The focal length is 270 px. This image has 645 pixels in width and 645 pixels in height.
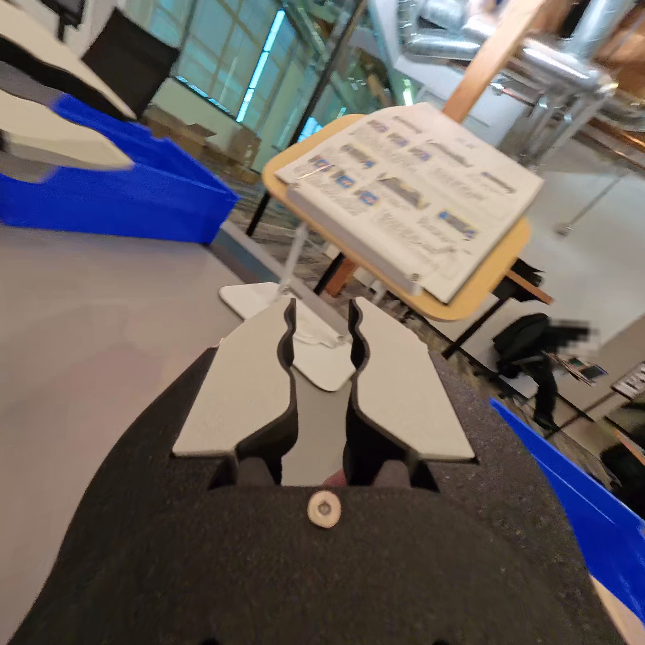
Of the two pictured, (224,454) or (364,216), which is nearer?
(224,454)

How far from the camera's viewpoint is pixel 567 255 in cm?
354.2

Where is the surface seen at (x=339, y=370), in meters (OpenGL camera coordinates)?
(0.026, -0.072, -0.406)

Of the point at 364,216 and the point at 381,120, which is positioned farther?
the point at 381,120

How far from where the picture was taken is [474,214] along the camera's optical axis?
0.373m

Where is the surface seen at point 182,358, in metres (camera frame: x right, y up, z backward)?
(-0.138, -0.035, -0.266)

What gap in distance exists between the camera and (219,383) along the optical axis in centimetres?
7.9

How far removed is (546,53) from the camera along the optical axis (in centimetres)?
204.8

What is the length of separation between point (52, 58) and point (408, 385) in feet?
0.814

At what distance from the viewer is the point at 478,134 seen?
10.634 ft

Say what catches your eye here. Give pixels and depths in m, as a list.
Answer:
- blue bin (139,202): 0.348 m
- sheet (419,199): 0.376 m

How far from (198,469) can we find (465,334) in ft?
6.590

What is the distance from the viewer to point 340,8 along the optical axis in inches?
147.83

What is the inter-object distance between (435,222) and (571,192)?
4.535 m

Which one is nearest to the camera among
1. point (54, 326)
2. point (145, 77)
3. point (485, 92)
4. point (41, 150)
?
point (41, 150)

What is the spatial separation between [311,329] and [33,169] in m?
0.339

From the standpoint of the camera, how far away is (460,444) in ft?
0.211

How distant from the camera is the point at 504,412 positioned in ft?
1.202
